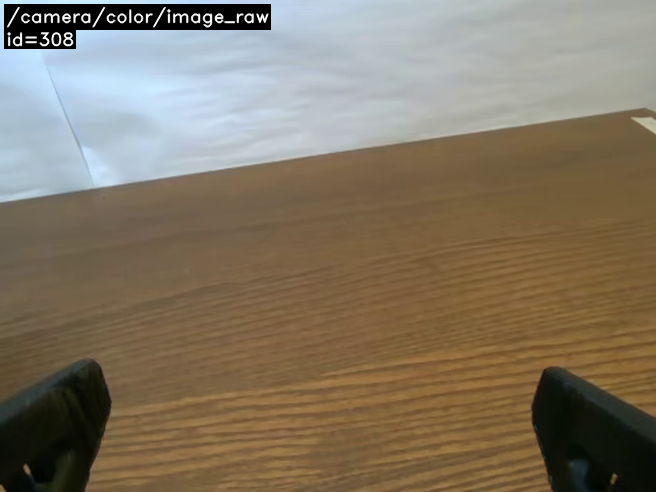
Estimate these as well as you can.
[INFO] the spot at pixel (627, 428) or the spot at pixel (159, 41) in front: spot at pixel (627, 428)
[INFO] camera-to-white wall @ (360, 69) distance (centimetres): 57.2
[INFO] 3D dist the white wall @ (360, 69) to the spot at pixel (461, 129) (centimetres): 17.6
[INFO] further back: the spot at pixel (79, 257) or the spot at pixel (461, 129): spot at pixel (461, 129)
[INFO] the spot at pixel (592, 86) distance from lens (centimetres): 63.8
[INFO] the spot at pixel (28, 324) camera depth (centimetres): 37.9
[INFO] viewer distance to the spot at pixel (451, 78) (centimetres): 59.8
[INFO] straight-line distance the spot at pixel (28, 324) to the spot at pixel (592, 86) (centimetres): 74.8
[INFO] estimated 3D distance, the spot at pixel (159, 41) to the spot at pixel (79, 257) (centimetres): 26.6
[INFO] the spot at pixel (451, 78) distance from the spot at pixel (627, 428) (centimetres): 59.6
